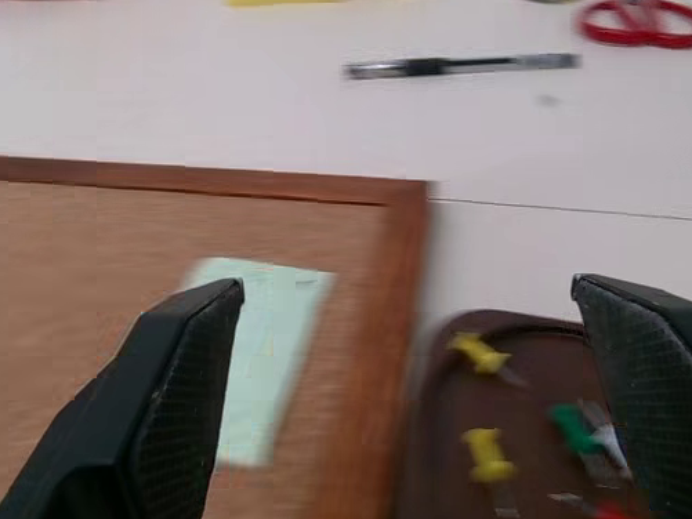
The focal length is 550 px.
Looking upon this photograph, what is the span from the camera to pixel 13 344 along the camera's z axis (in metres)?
0.19

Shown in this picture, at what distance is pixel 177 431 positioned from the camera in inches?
2.75

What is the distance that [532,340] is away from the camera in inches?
6.97

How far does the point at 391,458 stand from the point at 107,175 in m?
0.20

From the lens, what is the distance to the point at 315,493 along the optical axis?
0.14m

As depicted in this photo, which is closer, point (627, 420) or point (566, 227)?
point (627, 420)

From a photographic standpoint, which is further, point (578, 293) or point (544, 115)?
point (544, 115)

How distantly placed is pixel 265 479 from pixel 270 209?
0.12m

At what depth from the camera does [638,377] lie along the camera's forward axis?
8.1 centimetres

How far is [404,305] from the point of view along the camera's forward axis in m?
0.19

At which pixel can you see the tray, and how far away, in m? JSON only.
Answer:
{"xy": [430, 468], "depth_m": 0.148}

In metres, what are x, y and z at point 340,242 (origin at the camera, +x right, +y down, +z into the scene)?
(-0.002, -0.007, 0.218)

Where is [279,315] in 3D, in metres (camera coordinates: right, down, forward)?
(-0.023, 0.020, 0.192)

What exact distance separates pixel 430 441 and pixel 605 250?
0.12m

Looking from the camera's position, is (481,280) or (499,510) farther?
(481,280)

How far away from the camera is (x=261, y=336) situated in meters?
0.19

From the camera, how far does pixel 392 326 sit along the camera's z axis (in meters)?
0.18
